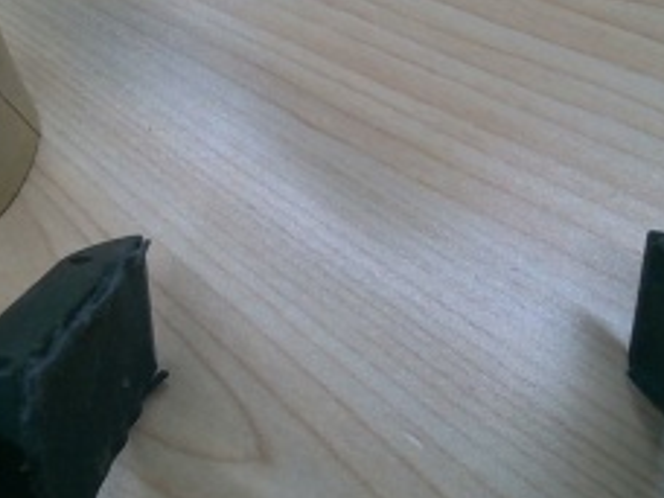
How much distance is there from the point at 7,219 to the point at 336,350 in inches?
2.57

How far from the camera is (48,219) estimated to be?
116 mm

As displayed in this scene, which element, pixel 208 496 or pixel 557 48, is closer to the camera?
pixel 208 496

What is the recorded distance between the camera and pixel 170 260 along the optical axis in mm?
112

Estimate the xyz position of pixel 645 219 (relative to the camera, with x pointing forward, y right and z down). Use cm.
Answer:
(11.5, 5.7, -0.5)

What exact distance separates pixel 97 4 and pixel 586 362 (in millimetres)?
127

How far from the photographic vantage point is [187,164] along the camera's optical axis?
121 millimetres

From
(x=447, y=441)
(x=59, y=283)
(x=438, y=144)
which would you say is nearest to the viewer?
(x=59, y=283)

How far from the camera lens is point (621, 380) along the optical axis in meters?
0.10

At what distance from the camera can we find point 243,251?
0.370 feet

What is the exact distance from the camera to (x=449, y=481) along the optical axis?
3.74 inches

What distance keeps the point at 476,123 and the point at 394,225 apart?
0.03 m

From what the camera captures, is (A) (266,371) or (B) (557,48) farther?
(B) (557,48)

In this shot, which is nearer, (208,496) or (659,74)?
(208,496)

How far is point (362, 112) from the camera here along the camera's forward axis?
127 mm

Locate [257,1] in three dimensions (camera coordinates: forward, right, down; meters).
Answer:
(0.142, -0.017, -0.056)

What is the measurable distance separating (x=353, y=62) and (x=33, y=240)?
7.2cm

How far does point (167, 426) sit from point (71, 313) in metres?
0.04

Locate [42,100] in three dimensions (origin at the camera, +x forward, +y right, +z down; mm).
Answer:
(129, -60, -31)

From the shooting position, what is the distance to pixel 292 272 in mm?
111

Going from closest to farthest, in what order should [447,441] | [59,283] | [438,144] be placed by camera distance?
[59,283]
[447,441]
[438,144]

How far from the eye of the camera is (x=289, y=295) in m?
0.11

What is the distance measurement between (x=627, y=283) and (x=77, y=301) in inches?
3.48
